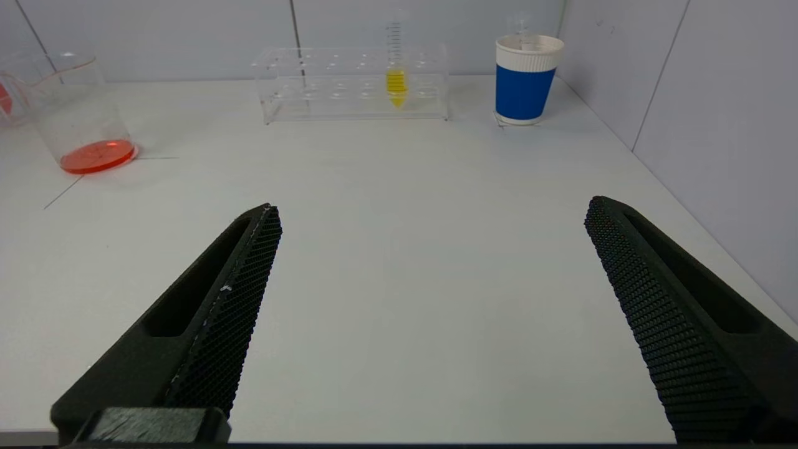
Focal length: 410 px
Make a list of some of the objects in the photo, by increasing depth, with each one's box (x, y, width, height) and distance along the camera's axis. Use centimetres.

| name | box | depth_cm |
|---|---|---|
| clear plastic beaker | [0, 53, 137, 121] | 38.2 |
| blue white paper cup | [496, 34, 68, 91] | 45.0 |
| yellow liquid test tube | [386, 19, 22, 90] | 50.6 |
| clear test tube rack | [252, 44, 197, 80] | 54.3 |

